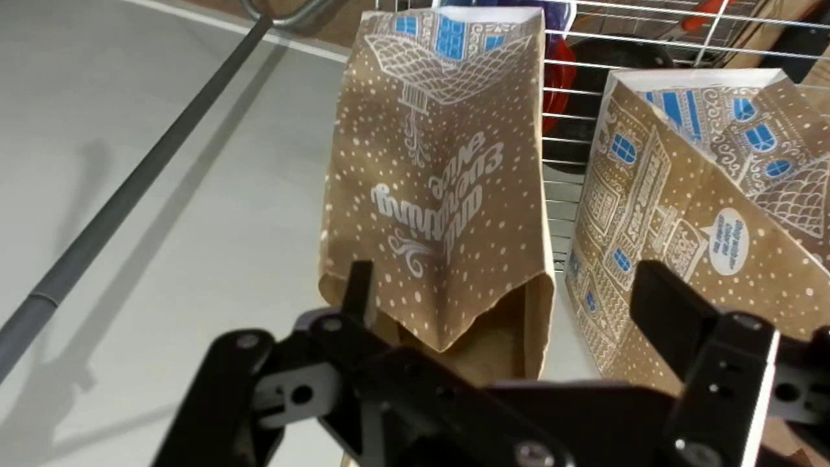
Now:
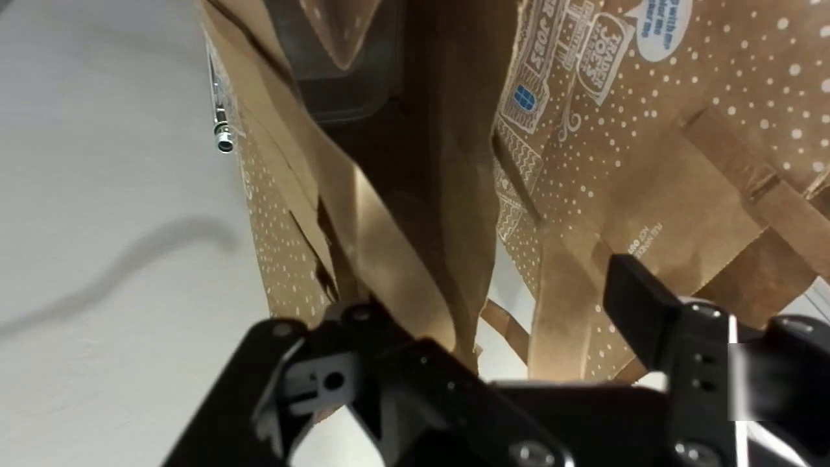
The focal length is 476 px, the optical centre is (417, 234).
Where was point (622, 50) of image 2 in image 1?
[698, 255]
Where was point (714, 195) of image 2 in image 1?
hidden
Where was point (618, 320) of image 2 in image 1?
on the gripper
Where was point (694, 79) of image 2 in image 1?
[751, 301]
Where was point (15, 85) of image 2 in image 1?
[237, 197]
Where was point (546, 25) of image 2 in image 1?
[640, 211]
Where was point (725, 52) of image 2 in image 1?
[772, 292]
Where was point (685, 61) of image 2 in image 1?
[745, 285]
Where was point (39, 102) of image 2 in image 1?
[251, 211]
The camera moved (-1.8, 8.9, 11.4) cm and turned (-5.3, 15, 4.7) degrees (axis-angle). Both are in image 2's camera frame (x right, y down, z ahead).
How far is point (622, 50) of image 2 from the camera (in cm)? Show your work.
Same point in image 1: (698, 255)
Lens distortion: small
Without the rotation = (698, 255) rotated by (5.3, -15, -4.7) degrees = (549, 195)
Disparity in y = 195 - 50 = 145 px
Pixels from centre = 195 - 234 = -39 px
Depth = (focal length · move down - pixels from centre · move ahead) / disparity = (476 · 8.9 - (-39) · 11.4) / 145 = (4236.4 - (-444.6)) / 145 = 4681 / 145 = 32.3 cm
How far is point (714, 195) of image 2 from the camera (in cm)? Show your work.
Same point in image 1: hidden, so can't triangulate
Depth by eye ≈ 26.7 cm
